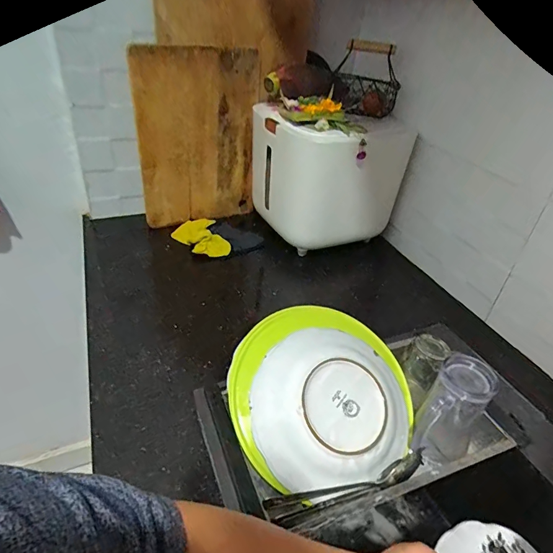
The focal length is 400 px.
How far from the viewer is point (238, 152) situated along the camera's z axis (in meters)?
0.876

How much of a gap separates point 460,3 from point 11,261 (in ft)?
3.408

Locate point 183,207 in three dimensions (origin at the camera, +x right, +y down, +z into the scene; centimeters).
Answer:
(-21.8, -16.0, 92.6)

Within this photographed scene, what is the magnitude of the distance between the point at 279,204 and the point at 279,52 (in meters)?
0.328

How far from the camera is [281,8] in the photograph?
798mm

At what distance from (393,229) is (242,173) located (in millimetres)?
357

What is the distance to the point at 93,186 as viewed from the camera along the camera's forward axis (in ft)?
2.969

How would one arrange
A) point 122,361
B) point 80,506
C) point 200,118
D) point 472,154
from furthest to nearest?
point 200,118, point 472,154, point 122,361, point 80,506

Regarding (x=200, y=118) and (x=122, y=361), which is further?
(x=200, y=118)

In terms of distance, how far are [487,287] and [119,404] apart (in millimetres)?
636

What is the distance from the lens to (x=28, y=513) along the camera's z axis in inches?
8.31

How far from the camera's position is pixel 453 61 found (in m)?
0.727

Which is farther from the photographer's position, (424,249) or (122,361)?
(424,249)

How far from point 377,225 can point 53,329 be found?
85.7cm

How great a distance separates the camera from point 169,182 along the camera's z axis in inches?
34.17

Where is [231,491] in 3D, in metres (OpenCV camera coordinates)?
(-0.049, 0.234, 0.430)

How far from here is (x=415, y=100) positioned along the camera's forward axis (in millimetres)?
768

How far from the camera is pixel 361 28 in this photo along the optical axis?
3.049 feet

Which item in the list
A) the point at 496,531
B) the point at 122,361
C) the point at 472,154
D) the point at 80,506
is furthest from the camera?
the point at 472,154

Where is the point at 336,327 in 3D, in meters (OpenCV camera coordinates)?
(0.083, 0.070, 0.548)

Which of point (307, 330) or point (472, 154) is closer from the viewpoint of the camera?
point (307, 330)

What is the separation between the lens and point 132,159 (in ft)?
2.812

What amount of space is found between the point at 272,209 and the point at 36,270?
59.7 cm
